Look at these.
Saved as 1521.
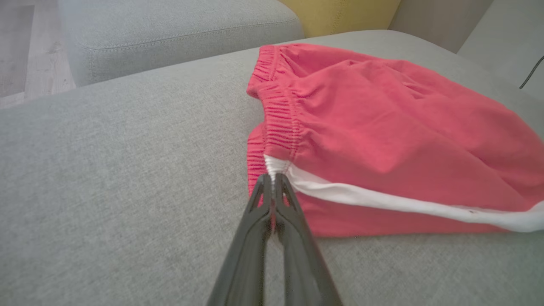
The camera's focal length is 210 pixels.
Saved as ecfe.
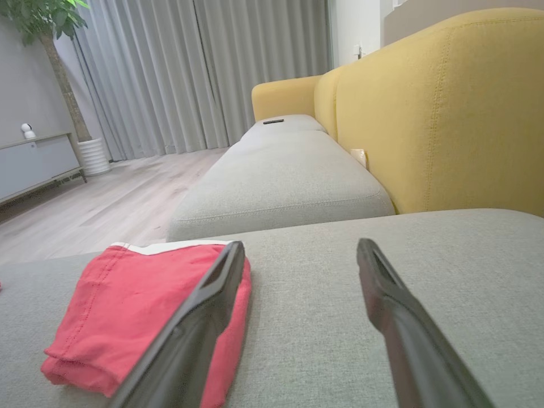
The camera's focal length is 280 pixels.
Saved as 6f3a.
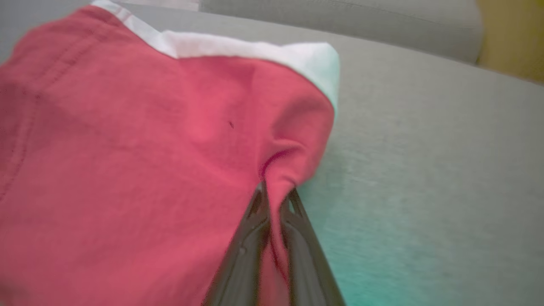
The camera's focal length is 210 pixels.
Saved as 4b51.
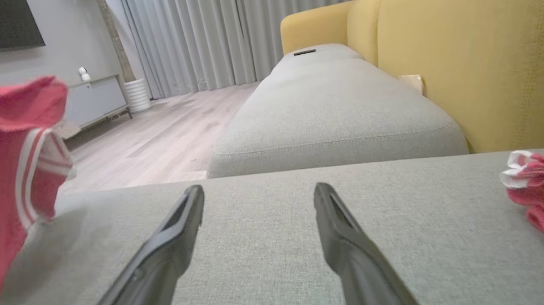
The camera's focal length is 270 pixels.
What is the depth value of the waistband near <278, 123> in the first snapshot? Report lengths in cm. 11.7 cm
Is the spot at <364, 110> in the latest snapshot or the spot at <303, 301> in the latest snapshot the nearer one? the spot at <303, 301> in the latest snapshot
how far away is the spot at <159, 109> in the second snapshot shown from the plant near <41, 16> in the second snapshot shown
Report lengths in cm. 135.0 cm
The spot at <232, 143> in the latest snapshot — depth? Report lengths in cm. 63.8 cm
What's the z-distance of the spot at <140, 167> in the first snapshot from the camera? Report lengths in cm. 14.7 cm
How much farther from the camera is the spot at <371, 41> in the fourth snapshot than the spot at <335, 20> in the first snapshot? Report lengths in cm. 95.3 cm
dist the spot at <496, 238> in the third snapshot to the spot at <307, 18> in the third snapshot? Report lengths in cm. 40.5 cm
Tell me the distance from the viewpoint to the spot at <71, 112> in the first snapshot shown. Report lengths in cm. 18.4 cm
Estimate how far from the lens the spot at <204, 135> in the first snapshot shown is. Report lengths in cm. 17.2 cm
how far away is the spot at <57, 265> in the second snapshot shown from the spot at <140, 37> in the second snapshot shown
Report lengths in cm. 386.9 cm
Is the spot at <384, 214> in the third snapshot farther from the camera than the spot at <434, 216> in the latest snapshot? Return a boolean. false
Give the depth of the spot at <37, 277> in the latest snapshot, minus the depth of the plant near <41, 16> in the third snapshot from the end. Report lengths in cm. -252.6 cm
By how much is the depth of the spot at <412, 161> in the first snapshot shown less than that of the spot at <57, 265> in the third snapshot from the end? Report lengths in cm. 33.3 cm
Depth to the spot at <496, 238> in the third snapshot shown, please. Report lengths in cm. 10.8 cm
